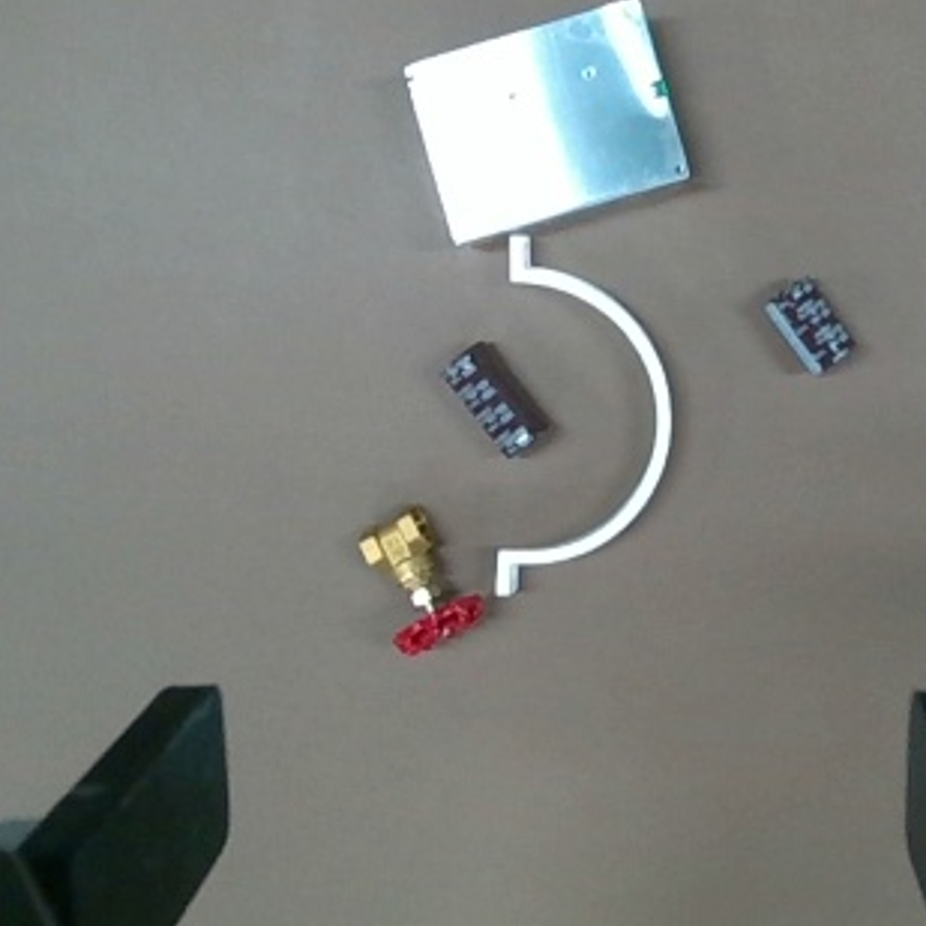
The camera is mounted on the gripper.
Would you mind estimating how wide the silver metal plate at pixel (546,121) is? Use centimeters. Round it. 13
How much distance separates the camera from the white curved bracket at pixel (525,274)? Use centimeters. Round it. 63
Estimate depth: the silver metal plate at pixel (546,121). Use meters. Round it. 0.61
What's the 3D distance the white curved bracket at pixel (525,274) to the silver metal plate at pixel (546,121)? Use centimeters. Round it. 8
